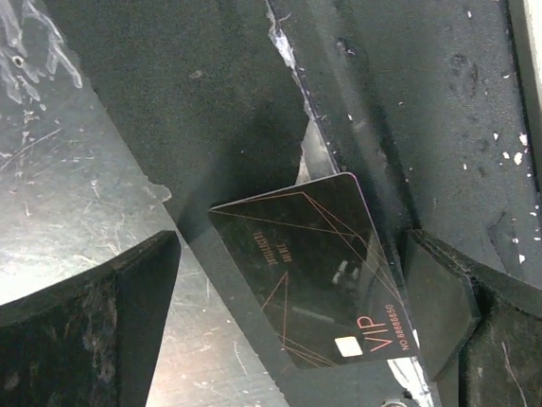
How far is the black VIP card @ 296,232 from where the picture was taken?
a. 142 mm
b. 232 mm
a
